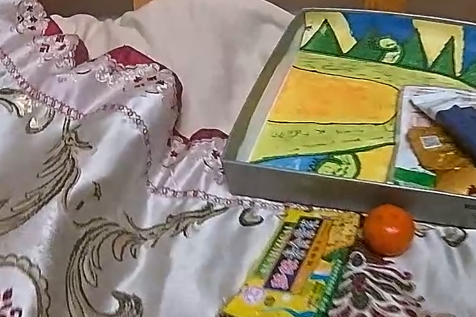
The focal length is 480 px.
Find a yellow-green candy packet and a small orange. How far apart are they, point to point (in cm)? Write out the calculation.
Yellow-green candy packet: at (294, 271), depth ≈ 27.1 cm
Small orange: at (388, 229), depth ≈ 29.2 cm
Offset across the image ≈ 6.5 cm
Depth offset = 29.2 - 27.1 = 2.1 cm
Distance = sqrt(offset across the image^2 + depth offset^2) = sqrt(6.5^2 + 2.1^2) = 6.8 cm
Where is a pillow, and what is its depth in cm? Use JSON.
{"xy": [204, 41], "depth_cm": 45.1}
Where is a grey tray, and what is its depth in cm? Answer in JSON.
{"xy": [251, 129], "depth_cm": 38.7}
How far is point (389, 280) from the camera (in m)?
0.278
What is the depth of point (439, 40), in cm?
45.1
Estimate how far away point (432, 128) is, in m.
0.364
